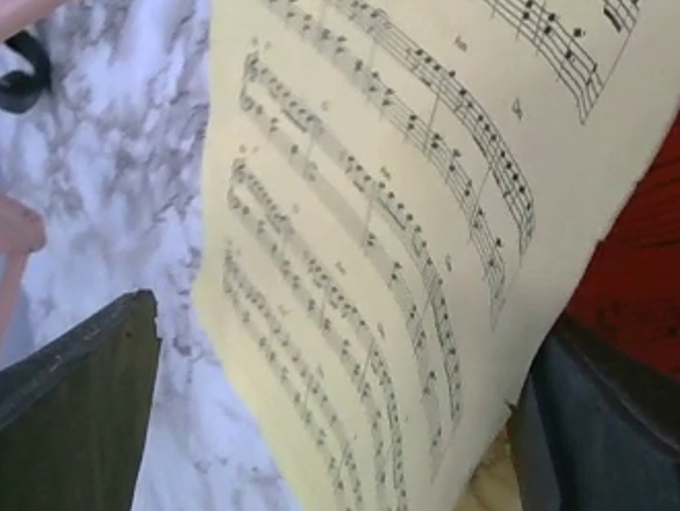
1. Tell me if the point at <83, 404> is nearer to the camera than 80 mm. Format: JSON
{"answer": false}
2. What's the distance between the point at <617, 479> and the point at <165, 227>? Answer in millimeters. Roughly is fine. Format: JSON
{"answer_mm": 325}
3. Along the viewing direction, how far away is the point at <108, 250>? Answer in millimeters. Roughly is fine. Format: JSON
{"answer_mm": 495}
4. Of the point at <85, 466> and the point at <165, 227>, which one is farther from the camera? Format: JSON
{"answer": "point at <165, 227>"}
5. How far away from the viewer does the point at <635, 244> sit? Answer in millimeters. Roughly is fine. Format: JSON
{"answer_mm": 142}
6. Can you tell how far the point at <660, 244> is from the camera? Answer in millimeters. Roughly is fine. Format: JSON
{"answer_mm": 138}
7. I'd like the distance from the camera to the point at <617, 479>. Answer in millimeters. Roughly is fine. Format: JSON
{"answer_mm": 84}
